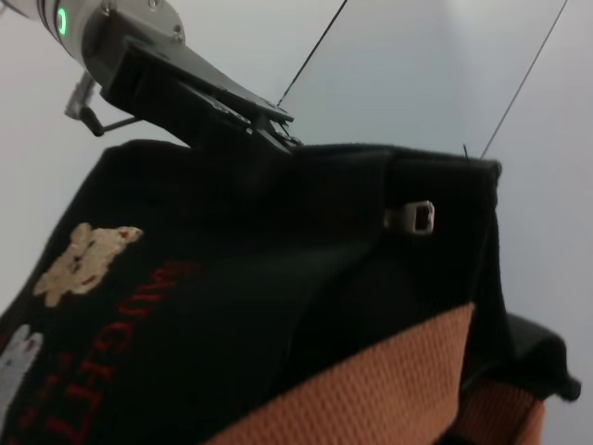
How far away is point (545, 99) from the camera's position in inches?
28.20

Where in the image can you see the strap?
[389,380]

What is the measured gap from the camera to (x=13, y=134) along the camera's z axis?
27.42 inches

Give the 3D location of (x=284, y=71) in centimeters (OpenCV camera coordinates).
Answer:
(-3.0, -25.1, 92.9)

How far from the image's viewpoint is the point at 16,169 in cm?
71.0

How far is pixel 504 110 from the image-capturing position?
73.2 centimetres

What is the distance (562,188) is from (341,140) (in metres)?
0.314

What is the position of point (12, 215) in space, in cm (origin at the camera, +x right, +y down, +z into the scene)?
(-37.0, -1.1, 72.3)

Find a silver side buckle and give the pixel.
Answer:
(410,217)

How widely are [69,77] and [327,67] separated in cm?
40.1

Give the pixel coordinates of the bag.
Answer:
(233, 277)

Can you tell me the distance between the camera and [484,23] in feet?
2.697

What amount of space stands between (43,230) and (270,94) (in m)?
0.402

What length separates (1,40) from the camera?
0.662m

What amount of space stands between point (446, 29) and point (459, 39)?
0.033 metres

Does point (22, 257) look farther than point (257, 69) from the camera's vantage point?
No

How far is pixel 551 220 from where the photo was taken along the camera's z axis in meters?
0.634

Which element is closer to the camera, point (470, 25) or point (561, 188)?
point (561, 188)

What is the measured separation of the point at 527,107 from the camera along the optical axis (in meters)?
0.722
